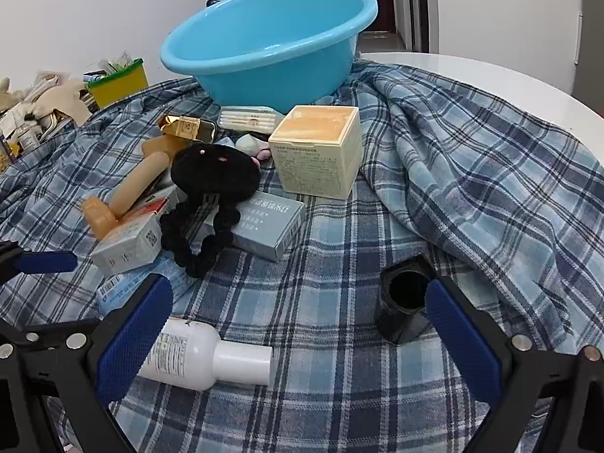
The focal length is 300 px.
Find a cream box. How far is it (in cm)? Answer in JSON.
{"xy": [318, 156], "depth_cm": 22.1}
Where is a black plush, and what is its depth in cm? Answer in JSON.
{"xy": [215, 175], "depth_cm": 20.1}
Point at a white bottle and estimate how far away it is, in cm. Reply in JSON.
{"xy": [205, 357], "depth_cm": 12.9}
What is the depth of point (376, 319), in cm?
15.6
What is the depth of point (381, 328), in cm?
14.9
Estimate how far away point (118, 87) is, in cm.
55.9
